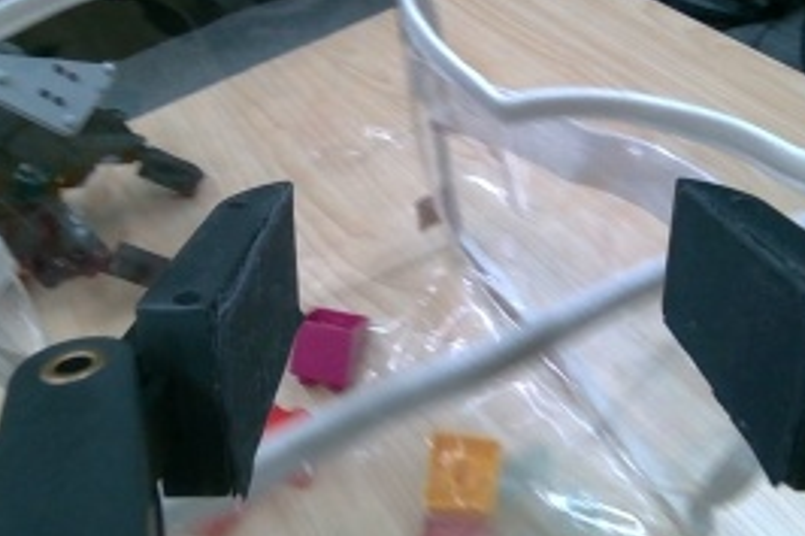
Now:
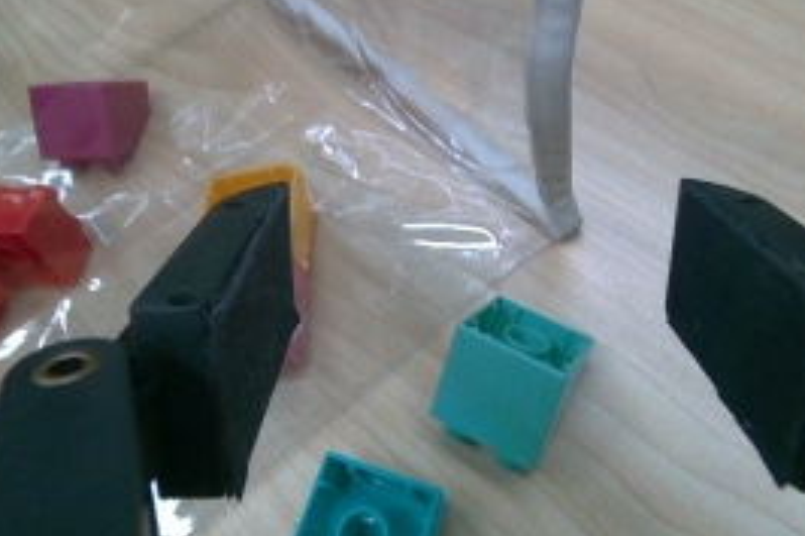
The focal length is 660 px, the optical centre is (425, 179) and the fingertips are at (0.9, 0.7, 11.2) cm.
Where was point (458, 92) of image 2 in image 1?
[625, 392]
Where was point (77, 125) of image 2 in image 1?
[324, 356]
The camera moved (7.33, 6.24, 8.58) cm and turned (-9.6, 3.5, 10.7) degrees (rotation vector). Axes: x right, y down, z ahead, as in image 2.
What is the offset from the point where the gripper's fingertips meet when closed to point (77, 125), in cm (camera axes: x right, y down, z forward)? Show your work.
In image 1: (324, 356)
Lens distortion: small
Without the rotation = (324, 356) rotated by (9.6, -3.5, -10.7) degrees = (310, 262)
Parallax in x = 310 - 77 = 233 px
Pixels from centre = 310 - 425 = -115 px
Depth = (focal length · move right - pixels from centre · move ahead) / parallax = (660 · 7.33 - (-115) · 8.58) / 233 = (4837.8 - (-986.7)) / 233 = 5824.5 / 233 = 25.0 cm
Right of the camera = (x - centre x) · depth / focal length = (77 - 425) · 25.0 / 660 = -13.2 cm
Down from the camera = (y - centre y) · depth / focal length = (125 - 179) · 25.0 / 660 = -2.0 cm
Offset = (right, down, depth) - fingertips = (-13.2, -2.0, 25.0) - (0.9, 0.7, 11.2) = (-14.1, -2.7, 13.8) cm
Would closing now pinch that exact spot? no
